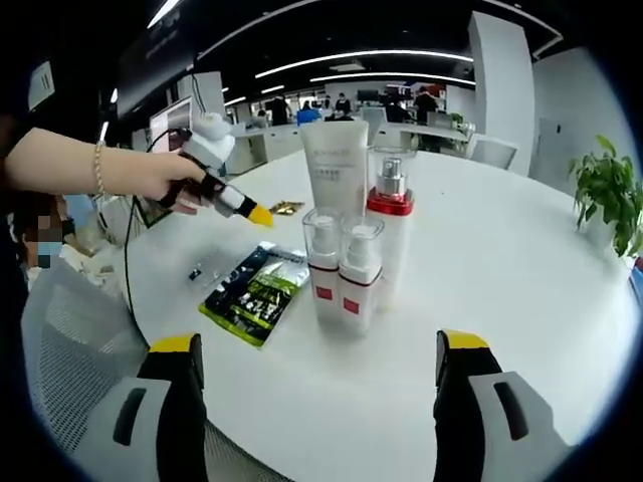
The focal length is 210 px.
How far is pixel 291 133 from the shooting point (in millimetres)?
2545

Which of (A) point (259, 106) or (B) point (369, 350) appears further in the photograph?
(A) point (259, 106)

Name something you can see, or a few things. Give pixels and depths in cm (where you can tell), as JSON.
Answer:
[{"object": "green-black pouch", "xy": [253, 293], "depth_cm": 25.9}, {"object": "white tube", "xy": [335, 171], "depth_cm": 17.7}, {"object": "grey mesh chair", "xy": [70, 351]}, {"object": "small flat sachet", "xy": [196, 271], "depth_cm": 31.3}, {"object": "gold sachet", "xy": [286, 208], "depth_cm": 46.9}, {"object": "red collar", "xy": [390, 203], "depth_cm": 15.6}]

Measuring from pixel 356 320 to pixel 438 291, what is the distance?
0.13m

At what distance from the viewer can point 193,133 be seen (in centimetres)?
23.2

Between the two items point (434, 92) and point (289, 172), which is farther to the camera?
point (434, 92)

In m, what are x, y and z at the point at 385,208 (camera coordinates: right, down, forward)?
(0.052, -0.026, 0.158)

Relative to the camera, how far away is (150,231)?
18.76 inches

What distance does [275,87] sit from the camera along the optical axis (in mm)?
4376

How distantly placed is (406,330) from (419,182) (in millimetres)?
478

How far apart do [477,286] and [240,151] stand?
12.893 feet

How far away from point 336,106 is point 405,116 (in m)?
1.84

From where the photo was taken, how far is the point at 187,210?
0.29 m

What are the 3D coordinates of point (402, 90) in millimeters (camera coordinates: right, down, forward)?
(1973, -3556, 3797)

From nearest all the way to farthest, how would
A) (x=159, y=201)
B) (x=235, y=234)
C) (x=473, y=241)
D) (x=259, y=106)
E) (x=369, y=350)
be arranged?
(x=369, y=350) < (x=159, y=201) < (x=473, y=241) < (x=235, y=234) < (x=259, y=106)

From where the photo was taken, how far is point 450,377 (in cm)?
6.1

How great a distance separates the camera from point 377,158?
154mm

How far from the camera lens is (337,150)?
0.550 feet
